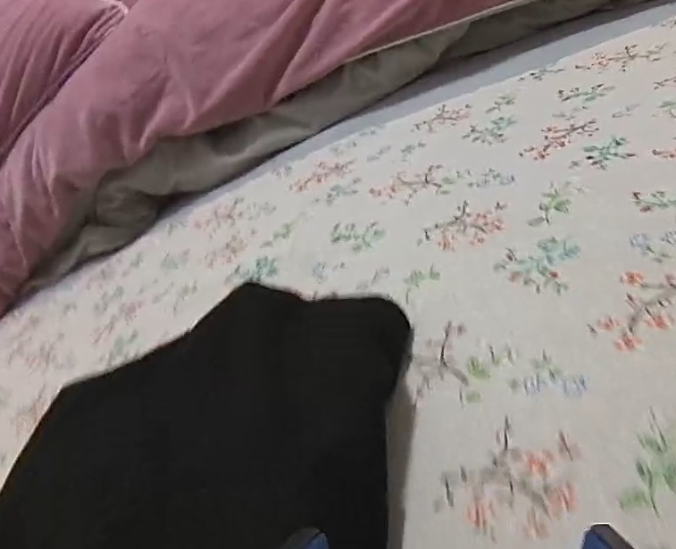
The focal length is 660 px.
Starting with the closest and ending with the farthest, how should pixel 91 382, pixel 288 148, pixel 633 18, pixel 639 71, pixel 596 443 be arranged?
pixel 596 443 → pixel 91 382 → pixel 639 71 → pixel 633 18 → pixel 288 148

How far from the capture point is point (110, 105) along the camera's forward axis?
643 millimetres

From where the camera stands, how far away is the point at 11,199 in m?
0.70

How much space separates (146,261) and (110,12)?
0.31m

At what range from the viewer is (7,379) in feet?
1.92

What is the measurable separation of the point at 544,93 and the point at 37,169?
1.713 feet

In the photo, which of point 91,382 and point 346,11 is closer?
point 91,382

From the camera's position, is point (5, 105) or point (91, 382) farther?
point (5, 105)

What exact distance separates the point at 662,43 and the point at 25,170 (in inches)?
25.26

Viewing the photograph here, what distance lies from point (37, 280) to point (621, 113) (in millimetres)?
658

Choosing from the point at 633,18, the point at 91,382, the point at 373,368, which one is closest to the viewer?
the point at 373,368

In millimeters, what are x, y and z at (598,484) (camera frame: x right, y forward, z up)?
(87, 204, -70)

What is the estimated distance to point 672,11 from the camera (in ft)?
1.71

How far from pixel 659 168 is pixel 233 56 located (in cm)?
42.8

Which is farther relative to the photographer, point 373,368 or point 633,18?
point 633,18

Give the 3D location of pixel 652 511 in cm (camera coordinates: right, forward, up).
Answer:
(9.9, 18.5, -7.4)

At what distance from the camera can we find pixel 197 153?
66.5 centimetres

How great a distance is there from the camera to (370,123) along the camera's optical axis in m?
0.60

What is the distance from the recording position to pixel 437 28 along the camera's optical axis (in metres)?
0.59

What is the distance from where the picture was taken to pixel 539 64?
1.795ft

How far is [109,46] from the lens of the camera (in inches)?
26.18

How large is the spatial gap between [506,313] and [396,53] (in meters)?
0.39

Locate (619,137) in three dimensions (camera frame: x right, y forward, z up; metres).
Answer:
(0.171, 0.385, 0.091)
